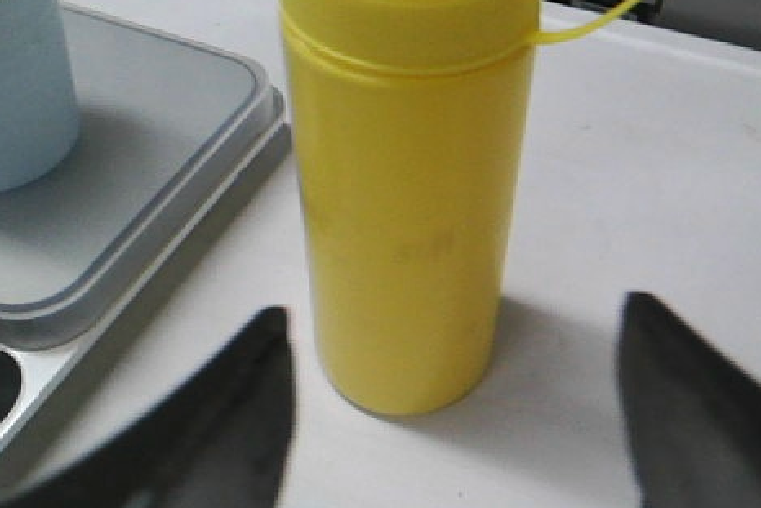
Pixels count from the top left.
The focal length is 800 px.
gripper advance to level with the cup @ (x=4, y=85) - 14.0 cm
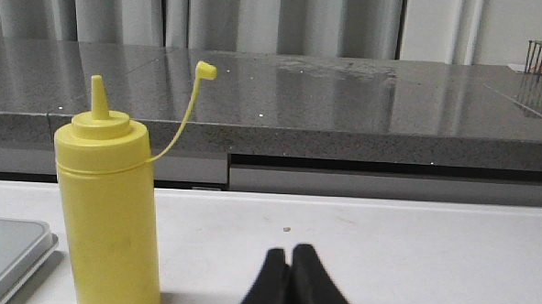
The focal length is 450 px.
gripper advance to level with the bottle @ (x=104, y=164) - 17.7 cm
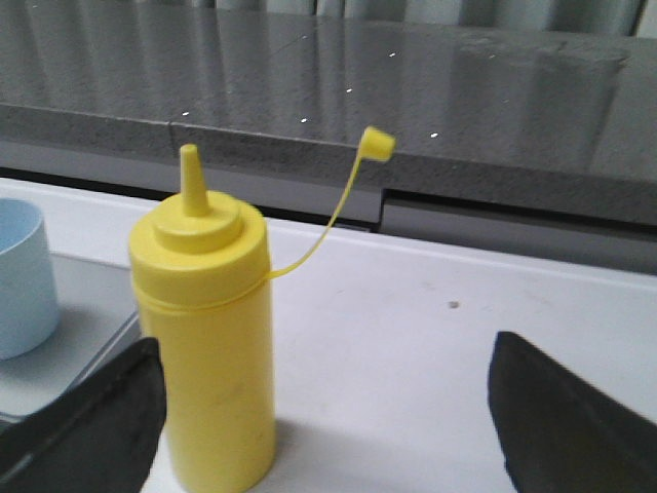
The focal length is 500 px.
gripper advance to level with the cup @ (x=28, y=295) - 17.5 cm
